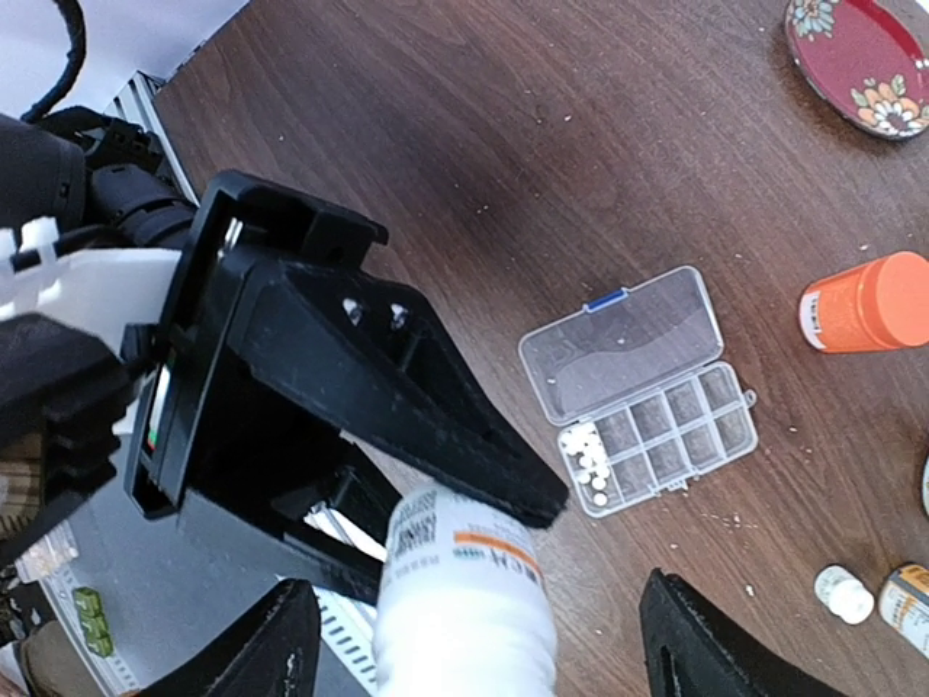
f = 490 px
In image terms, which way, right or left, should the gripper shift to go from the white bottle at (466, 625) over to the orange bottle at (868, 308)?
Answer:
Right.
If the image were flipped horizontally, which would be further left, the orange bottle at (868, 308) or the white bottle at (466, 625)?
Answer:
The orange bottle.
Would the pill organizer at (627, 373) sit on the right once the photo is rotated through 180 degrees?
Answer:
No.
